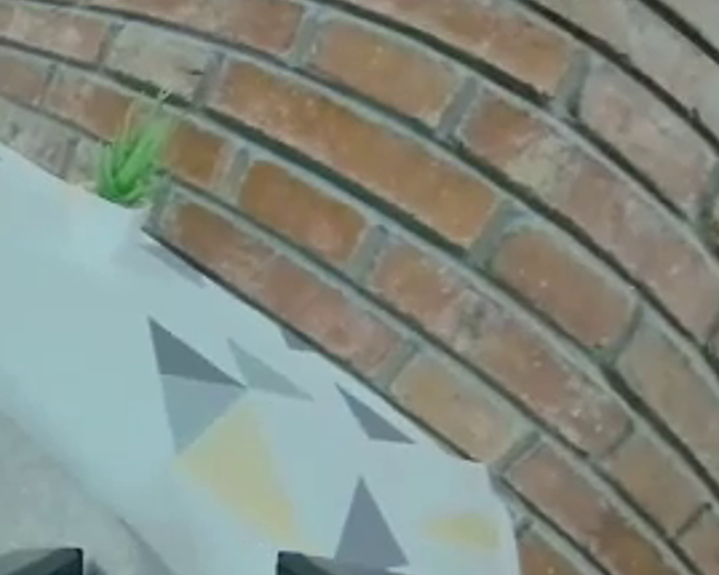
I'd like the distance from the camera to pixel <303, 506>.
0.176 m.
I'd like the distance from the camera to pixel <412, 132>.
0.300 m.
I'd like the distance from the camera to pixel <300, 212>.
0.317 m.
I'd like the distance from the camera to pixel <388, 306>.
0.321 m.
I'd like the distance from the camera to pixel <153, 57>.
0.308 m.
